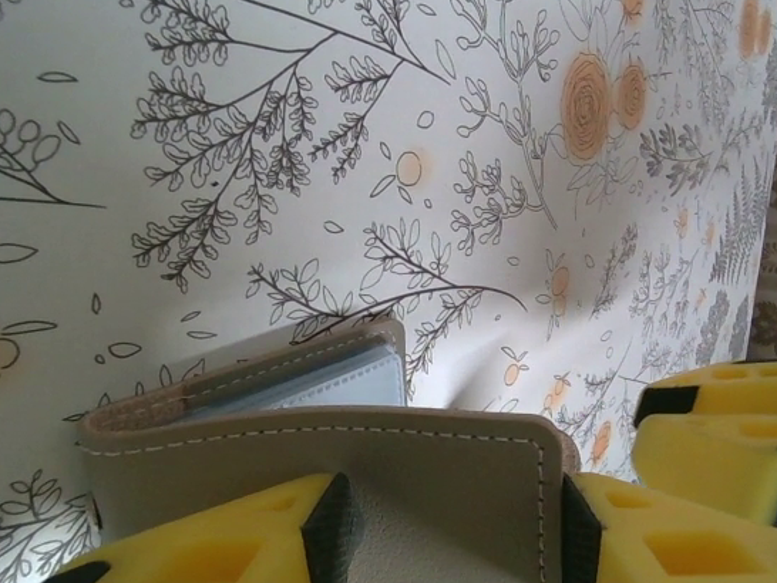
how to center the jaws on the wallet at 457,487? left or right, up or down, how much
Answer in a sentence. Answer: That's 1 mm to the right and 6 mm up.
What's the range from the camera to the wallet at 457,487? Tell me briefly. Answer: Roughly 88 mm from the viewpoint.
